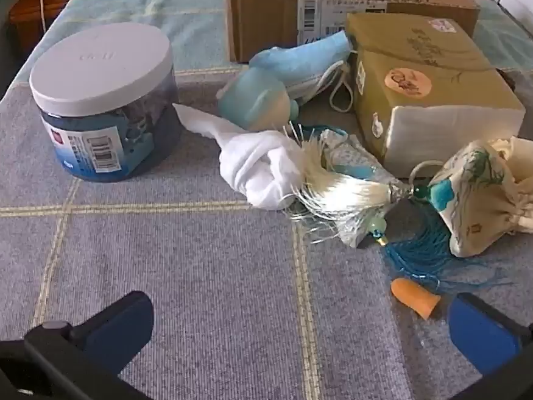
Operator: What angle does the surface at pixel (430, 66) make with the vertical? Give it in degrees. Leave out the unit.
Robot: 89
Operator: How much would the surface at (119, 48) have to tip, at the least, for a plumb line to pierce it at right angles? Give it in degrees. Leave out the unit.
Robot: 1
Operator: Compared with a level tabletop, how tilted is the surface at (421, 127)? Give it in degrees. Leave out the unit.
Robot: 86
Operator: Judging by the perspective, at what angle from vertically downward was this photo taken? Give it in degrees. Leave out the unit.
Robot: 42
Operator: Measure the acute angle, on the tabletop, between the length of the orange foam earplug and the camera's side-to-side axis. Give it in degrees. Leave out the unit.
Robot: 42
